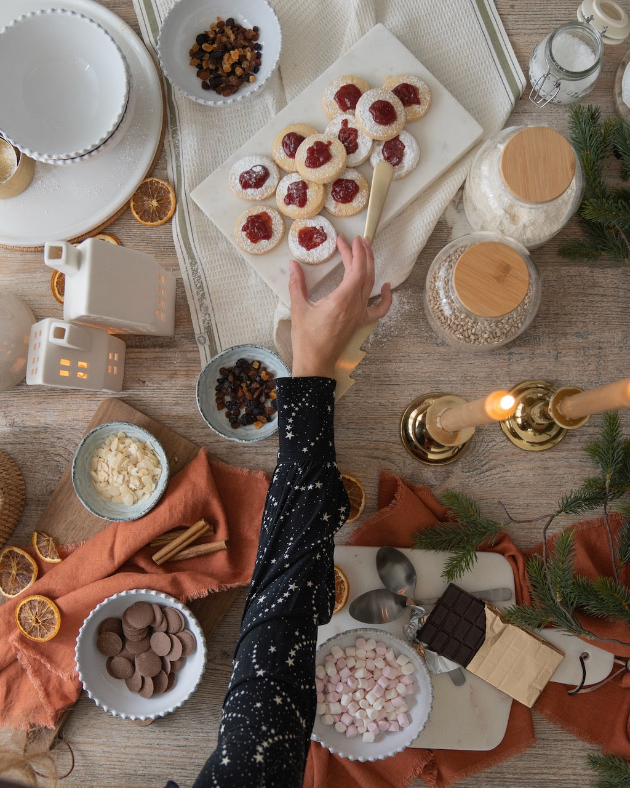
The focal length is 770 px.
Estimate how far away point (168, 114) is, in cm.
87.4
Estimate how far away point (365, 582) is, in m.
0.83
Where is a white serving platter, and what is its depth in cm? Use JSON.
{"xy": [309, 109], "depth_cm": 84.7}
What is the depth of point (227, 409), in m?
0.84
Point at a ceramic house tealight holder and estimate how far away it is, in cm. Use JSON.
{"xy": [113, 287], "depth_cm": 74.7}
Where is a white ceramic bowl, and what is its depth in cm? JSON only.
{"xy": [117, 686], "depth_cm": 80.8}
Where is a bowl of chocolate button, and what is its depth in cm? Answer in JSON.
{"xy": [139, 655], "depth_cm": 80.3}
